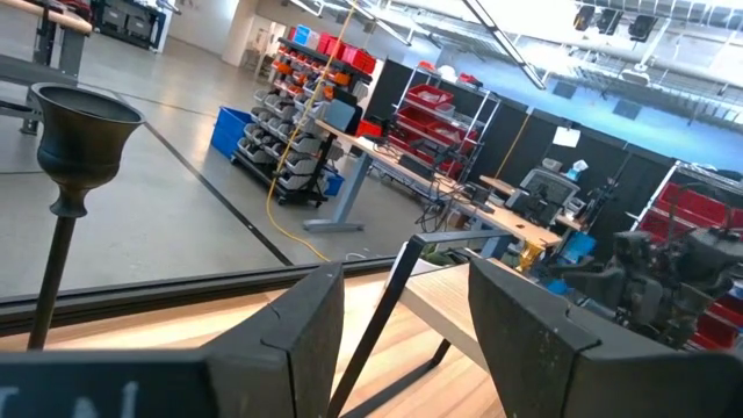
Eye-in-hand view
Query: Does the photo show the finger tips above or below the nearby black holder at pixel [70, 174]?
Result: Below.
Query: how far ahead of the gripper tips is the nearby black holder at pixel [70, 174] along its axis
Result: Roughly 3.1 centimeters.
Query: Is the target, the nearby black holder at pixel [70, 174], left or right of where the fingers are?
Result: Left.
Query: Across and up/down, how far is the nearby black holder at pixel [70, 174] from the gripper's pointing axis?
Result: Left: 11.8 centimeters, then up: 2.3 centimeters.
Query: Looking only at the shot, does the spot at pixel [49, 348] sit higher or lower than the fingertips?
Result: Lower.
